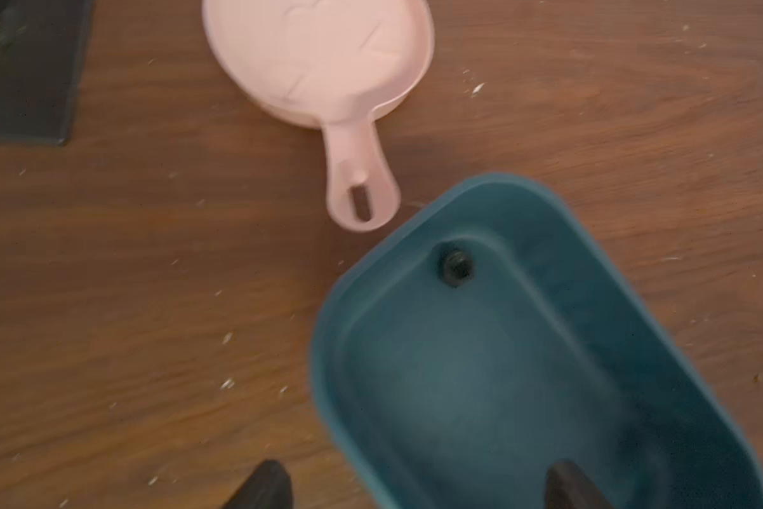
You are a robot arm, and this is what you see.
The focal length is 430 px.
In its own frame, the gripper should go toward the pink dustpan at 317,37 by 7 cm left and 6 cm up.
The fingertips would draw even with the pink dustpan at 317,37 after a forward move of 26 cm.
